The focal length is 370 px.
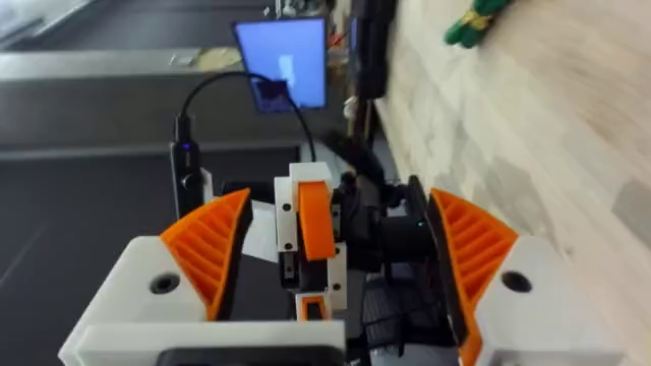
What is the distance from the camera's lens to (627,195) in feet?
0.644

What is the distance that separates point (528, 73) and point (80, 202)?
3.789m

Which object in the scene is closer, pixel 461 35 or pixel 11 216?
pixel 461 35

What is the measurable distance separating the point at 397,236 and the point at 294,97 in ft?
4.544

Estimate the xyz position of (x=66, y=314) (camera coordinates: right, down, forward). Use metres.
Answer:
(-1.788, 0.936, 2.520)

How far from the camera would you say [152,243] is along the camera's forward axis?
158 millimetres

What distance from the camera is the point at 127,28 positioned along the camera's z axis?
494.2 centimetres

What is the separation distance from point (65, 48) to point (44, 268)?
3.145 m

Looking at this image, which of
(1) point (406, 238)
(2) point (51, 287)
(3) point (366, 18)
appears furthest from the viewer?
(2) point (51, 287)

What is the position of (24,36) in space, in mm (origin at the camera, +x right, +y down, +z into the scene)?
(-3978, -1845, 4843)

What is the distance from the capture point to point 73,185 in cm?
339.5

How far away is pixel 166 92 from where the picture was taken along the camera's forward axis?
10.645 feet

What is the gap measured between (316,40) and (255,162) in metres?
2.144

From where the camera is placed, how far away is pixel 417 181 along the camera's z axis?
554mm

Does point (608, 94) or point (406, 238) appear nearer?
point (608, 94)

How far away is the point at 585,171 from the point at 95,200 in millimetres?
3758

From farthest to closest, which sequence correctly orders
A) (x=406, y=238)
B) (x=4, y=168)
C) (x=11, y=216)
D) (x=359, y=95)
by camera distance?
1. (x=4, y=168)
2. (x=11, y=216)
3. (x=359, y=95)
4. (x=406, y=238)

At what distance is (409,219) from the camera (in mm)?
497

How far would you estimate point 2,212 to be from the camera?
3.200 meters

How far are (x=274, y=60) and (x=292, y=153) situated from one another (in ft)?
6.534

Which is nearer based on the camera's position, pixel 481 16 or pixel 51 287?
pixel 481 16

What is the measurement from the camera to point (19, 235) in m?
3.024

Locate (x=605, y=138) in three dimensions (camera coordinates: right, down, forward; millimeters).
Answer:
(155, -22, 209)
